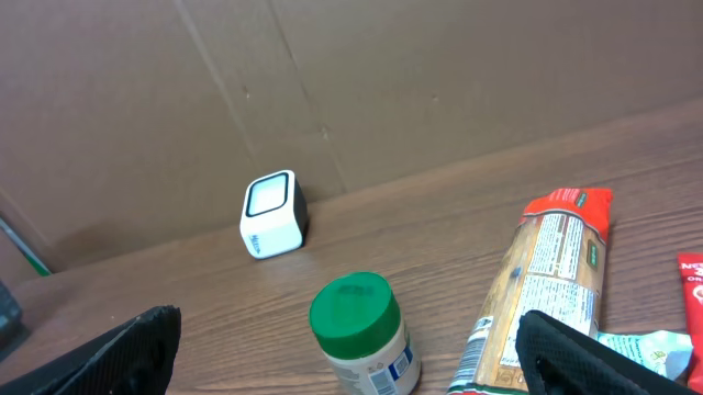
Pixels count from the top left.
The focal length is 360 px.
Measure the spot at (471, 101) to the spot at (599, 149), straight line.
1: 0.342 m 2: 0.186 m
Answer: 2
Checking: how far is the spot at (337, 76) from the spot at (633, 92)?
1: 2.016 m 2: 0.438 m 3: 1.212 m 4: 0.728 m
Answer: 2
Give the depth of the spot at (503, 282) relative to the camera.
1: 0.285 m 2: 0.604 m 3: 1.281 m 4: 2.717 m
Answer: 1
